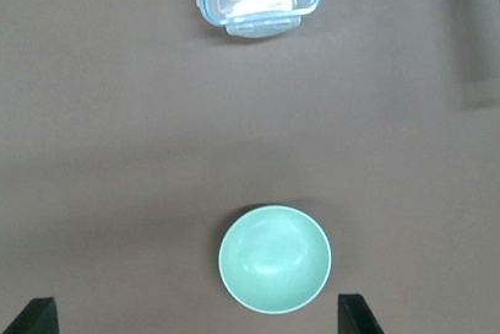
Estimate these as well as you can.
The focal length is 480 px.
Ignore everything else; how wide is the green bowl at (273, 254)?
0.136 m
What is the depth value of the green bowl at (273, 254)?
It's roughly 0.606 m from the lens.
